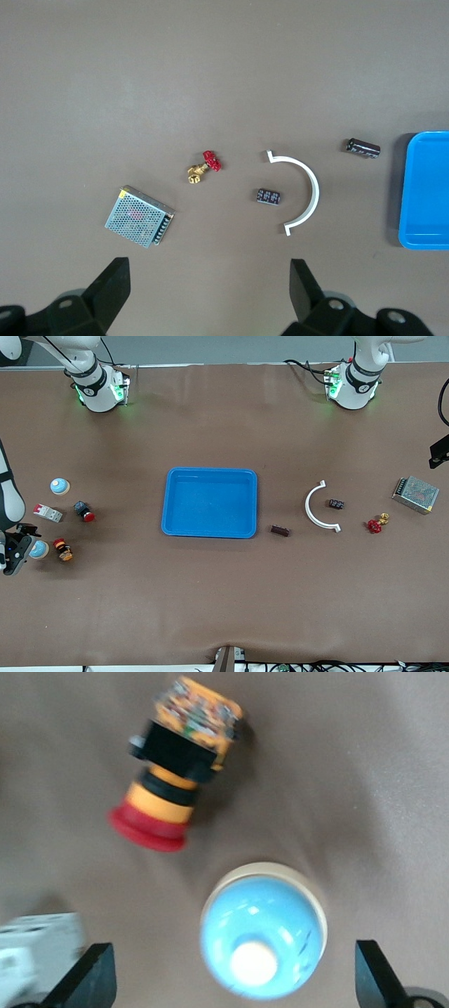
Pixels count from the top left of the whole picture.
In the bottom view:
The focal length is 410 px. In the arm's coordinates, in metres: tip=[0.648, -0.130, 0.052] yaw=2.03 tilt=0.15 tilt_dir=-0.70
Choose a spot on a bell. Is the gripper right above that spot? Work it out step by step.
Bell: pixel (264, 932)
Where the gripper would land: (242, 927)
Error right in the picture ≈ 0.009 m
Error up in the picture ≈ -0.001 m
Picture right, in the arm's axes = (cos(yaw), sin(yaw)) = (cos(2.03), sin(2.03)) = (-0.443, 0.896)
Picture up, in the arm's axes = (-sin(yaw), cos(yaw)) = (-0.896, -0.443)
Move = error right × picture right + error up × picture up = 0.009 × (-0.443, 0.896) + (-0.001) × (-0.896, -0.443) = (-0.003, 0.009) m
Goal = tip + move = (0.648, -0.130) + (-0.003, 0.009) = (0.645, -0.121) m
Length of the move = √((-0.003)² + 0.009²) = 0.009 m
Lined up (within 0.02 m)? 0.009 < 0.02, so yes
